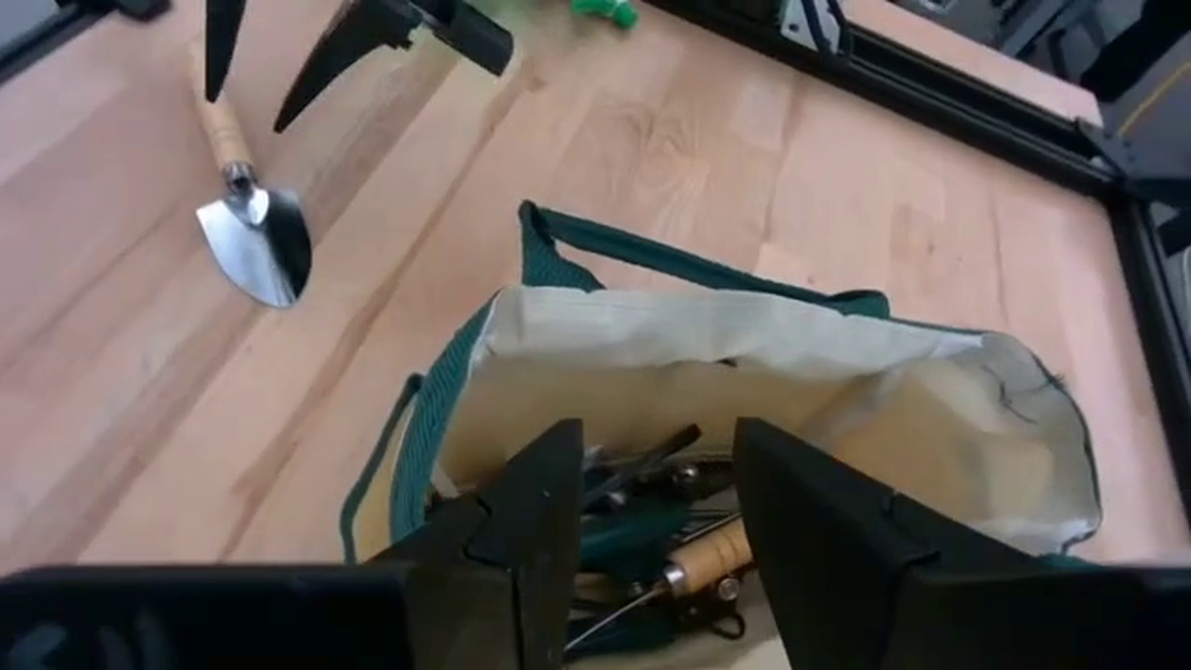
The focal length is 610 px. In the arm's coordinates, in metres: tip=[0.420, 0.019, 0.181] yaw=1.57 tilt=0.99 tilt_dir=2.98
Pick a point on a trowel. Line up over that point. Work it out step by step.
Trowel: at (254, 224)
Where the gripper would land: (524, 623)
Offset right in the picture: about -0.155 m
Offset up in the picture: about 0.179 m
Picture right, in the arm's axes = (cos(yaw), sin(yaw)) = (cos(1.57), sin(1.57)) = (0.001, 1.000)
Picture up, in the arm's axes = (-sin(yaw), cos(yaw)) = (-1.000, 0.001)
Move = offset right * picture right + offset up * picture up = -0.155 * (0.001, 1.000) + 0.179 * (-1.000, 0.001) = (-0.179, -0.155) m
Goal = tip + move = (0.420, 0.019) + (-0.179, -0.155) = (0.241, -0.136) m
Length of the move = sqrt((-0.179)^2 + (-0.155)^2) = 0.237 m
Lined up before moving (within 0.02 m)? 0.237 >= 0.02, so no
